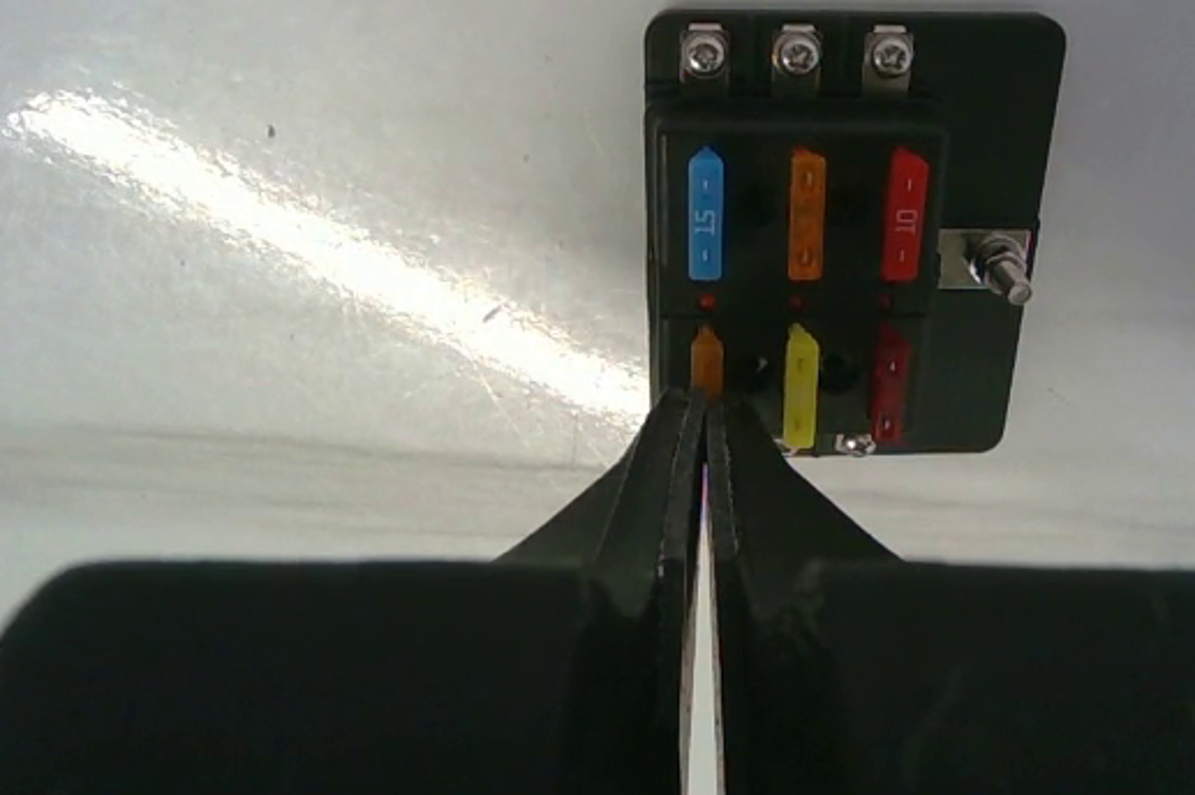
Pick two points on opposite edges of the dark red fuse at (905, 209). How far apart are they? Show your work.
Physical span ≈ 2.1 cm
Edges: (899, 281), (910, 150)
Span in the image = √((910 - 899)² + (281 - 150)²) = 131 px
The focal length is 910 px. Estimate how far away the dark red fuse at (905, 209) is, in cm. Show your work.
Depth = focal length × physical span / span in the image = 910 × 2.1 / 131 = 14.6 cm
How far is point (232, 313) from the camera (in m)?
0.165
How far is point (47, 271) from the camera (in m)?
0.161
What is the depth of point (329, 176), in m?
0.156
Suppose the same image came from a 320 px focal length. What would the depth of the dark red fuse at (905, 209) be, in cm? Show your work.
Depth = focal length × physical span / span in the image = 320 × 2.1 / 131 = 5.1 cm
